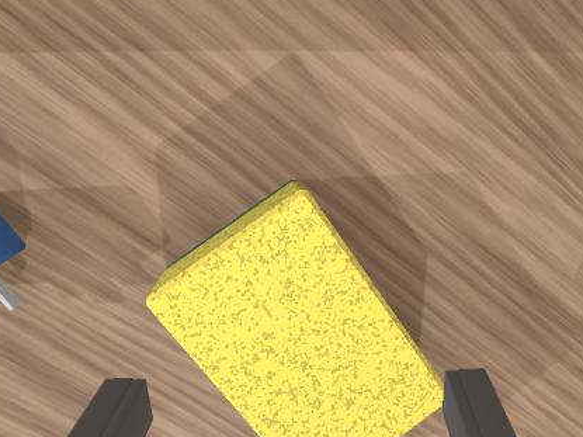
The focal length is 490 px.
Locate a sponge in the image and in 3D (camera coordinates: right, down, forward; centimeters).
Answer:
[297, 336], at (0.2, 4.3, 17.6)

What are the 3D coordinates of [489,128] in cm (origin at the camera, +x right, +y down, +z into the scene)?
(8.8, -4.0, 20.9)

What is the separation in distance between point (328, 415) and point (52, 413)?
0.388 ft

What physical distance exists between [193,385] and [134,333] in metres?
0.03

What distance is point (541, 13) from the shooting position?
20.2cm

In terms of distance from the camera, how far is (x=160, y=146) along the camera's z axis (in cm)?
20.0

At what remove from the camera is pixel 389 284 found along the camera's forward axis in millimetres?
218

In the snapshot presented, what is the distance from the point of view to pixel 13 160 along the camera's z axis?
7.77 inches

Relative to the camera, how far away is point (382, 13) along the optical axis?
198 mm

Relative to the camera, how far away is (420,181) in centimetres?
21.1

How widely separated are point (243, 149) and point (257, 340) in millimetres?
77

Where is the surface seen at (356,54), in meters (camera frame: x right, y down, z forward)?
(0.027, -0.068, 0.200)

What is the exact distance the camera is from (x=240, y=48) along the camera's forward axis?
196mm

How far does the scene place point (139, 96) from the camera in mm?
197
